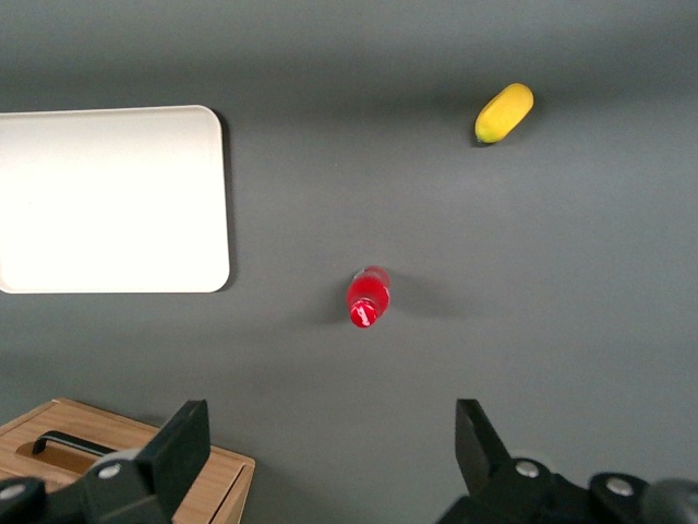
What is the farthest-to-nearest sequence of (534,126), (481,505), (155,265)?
(155,265), (534,126), (481,505)

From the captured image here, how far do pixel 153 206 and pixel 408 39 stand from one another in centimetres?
43.2

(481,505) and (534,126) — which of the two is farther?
(534,126)

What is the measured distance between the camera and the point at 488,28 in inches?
21.93

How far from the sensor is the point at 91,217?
24.57 inches

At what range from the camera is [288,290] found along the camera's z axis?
0.619 meters

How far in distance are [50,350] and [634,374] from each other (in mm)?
887

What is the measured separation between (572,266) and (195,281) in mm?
545

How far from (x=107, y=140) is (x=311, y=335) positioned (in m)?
0.413

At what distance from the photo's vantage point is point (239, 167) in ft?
1.970

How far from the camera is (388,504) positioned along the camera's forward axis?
2.147 ft

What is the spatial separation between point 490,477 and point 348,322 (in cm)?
52.5

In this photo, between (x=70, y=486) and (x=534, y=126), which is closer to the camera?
(x=70, y=486)

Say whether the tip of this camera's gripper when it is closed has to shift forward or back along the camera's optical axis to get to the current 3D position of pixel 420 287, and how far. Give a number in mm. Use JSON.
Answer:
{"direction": "forward", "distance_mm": 452}

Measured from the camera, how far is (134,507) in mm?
79

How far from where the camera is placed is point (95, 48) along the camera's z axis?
591 mm

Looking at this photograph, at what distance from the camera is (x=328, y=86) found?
0.579m

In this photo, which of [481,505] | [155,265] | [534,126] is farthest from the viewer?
[155,265]

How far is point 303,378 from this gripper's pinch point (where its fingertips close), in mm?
500

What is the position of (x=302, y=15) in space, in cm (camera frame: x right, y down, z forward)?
(-7.0, -33.6, 56.9)

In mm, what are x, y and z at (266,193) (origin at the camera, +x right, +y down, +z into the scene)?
(-125, -98, 603)

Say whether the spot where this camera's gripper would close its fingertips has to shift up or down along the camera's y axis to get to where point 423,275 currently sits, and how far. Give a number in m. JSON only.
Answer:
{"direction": "up", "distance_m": 0.034}

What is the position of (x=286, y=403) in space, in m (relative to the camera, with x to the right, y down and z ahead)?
(-0.104, 0.216, 0.642)

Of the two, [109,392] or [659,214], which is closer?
[659,214]

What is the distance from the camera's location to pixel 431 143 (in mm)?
580

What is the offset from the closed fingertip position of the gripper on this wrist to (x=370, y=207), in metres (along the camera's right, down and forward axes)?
(0.033, -0.130, 0.441)

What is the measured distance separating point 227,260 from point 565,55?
1.791 ft
